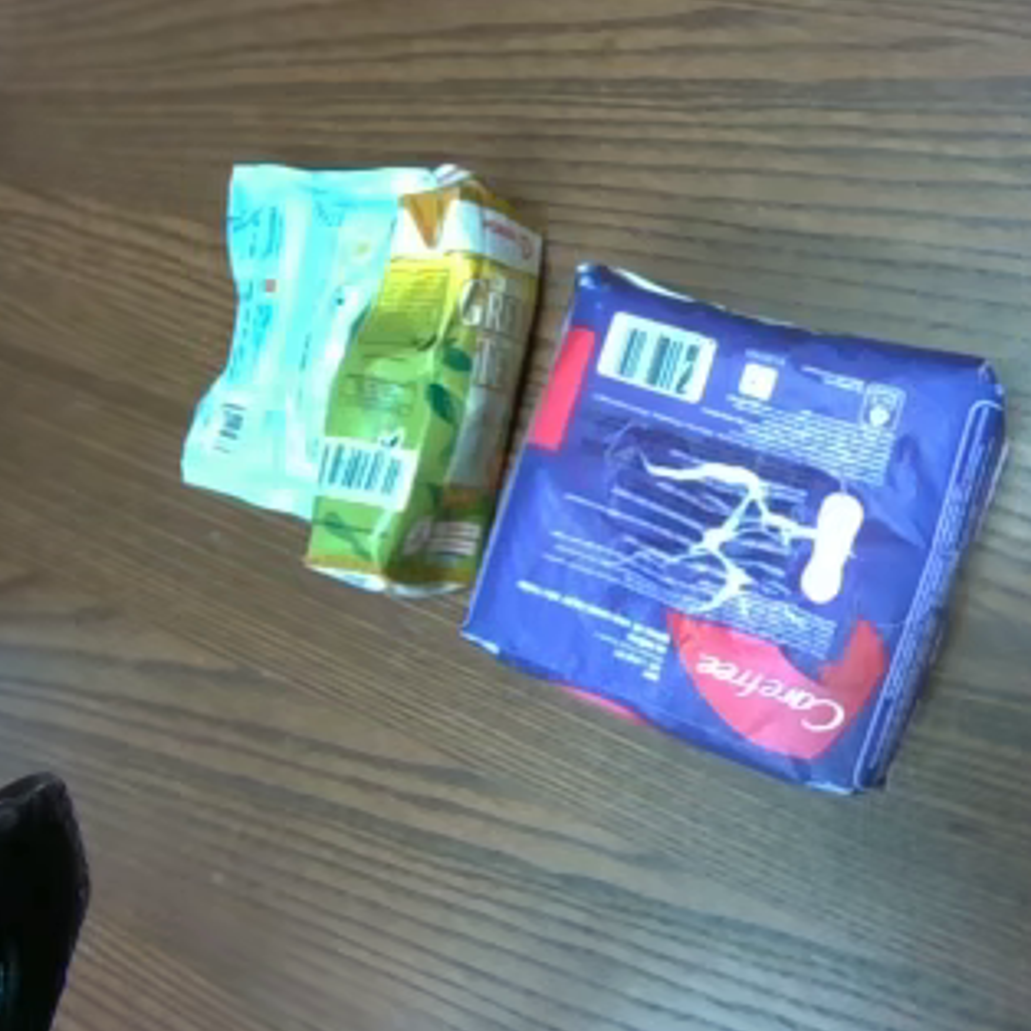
1. After a horizontal flip of the picture, would the green packet @ 385,257 sit further to the right or left than the purple packet @ 756,464?
A. right B. left
A. right
2. Pushed sideways the long way to the frame's border, which border does the purple packet @ 756,464 hit, right or left?
A. right B. left
B. left
